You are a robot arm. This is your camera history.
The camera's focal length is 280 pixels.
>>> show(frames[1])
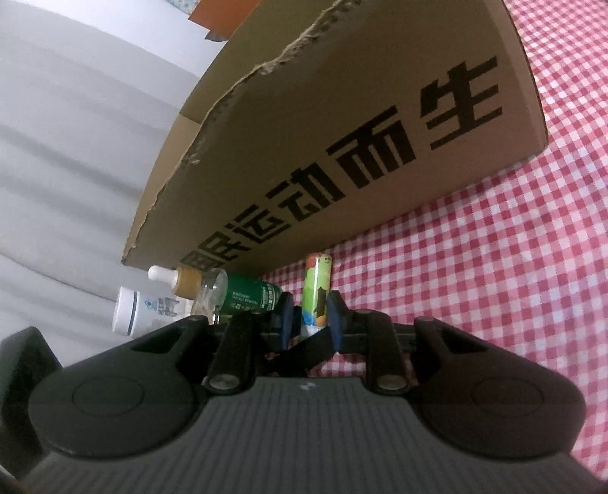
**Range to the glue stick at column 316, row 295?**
Around 15.0 centimetres

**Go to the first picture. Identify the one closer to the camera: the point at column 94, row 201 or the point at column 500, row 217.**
The point at column 500, row 217

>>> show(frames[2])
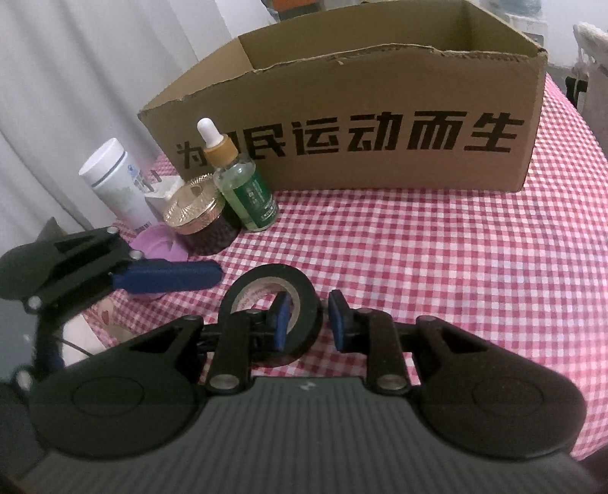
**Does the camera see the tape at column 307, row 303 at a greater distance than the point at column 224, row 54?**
No

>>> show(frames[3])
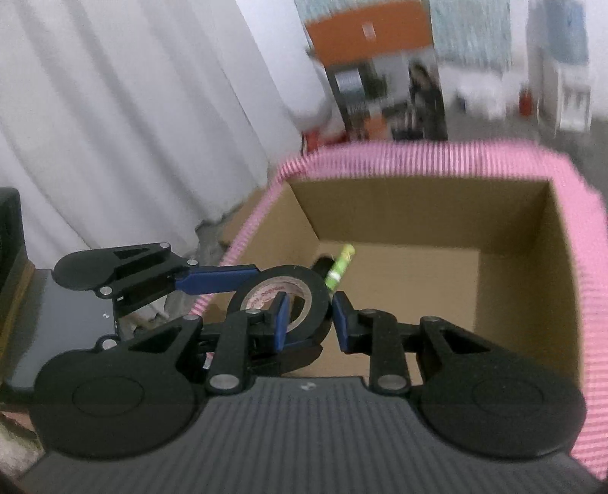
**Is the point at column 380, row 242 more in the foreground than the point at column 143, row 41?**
Yes

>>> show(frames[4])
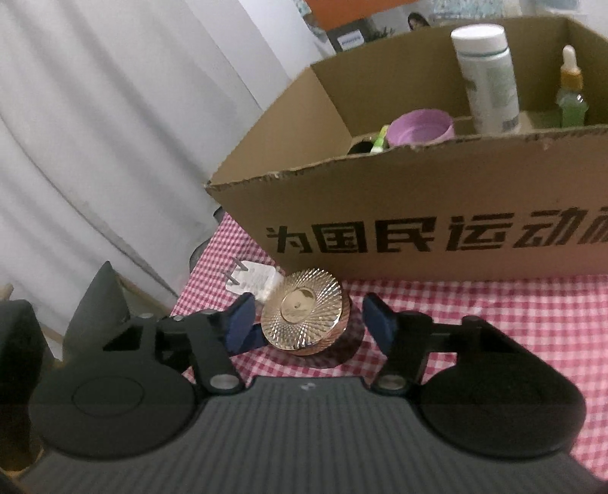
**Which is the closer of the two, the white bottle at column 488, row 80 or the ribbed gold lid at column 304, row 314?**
The ribbed gold lid

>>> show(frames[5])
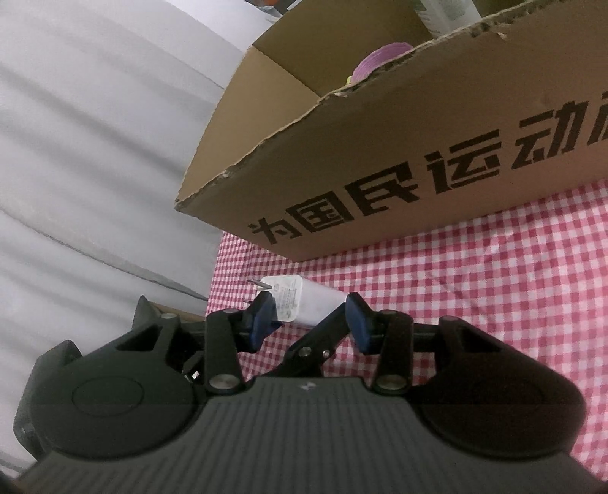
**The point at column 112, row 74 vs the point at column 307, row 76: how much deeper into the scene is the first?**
Around 61.5 centimetres

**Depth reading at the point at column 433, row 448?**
Around 3.9 centimetres

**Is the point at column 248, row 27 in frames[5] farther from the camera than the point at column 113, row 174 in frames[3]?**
Yes

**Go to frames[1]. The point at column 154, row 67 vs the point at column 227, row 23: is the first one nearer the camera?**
No

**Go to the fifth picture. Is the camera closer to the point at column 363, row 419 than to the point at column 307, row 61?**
Yes

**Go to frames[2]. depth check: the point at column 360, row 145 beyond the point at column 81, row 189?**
No

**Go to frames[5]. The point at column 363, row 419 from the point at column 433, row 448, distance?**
Around 1.6 centimetres

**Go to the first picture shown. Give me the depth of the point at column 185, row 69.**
Around 118.6 centimetres

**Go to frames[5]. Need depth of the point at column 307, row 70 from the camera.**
Around 28.8 centimetres

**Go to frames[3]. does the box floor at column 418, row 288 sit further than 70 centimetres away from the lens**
No

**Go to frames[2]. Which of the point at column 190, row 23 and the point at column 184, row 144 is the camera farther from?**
The point at column 190, row 23

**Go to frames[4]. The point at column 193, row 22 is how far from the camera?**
Around 104.0 centimetres

